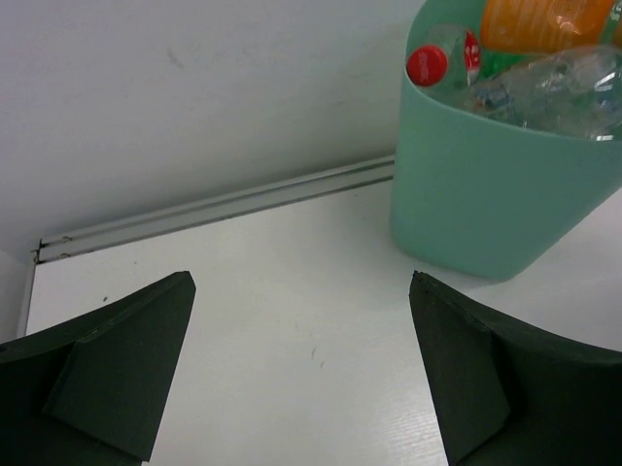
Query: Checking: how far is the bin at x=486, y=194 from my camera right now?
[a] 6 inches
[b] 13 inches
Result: b
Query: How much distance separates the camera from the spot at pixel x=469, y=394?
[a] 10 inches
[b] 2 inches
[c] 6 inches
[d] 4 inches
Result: d
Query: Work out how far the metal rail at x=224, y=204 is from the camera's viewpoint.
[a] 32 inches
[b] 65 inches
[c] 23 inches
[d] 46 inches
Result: c
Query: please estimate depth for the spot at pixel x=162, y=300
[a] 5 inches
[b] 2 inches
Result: a
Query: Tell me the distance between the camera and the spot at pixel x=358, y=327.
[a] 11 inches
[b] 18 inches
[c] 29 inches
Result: b
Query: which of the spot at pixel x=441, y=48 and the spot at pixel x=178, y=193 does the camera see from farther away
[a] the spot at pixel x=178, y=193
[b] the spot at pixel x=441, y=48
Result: a
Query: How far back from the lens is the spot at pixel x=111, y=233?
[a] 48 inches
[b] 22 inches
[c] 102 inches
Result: b
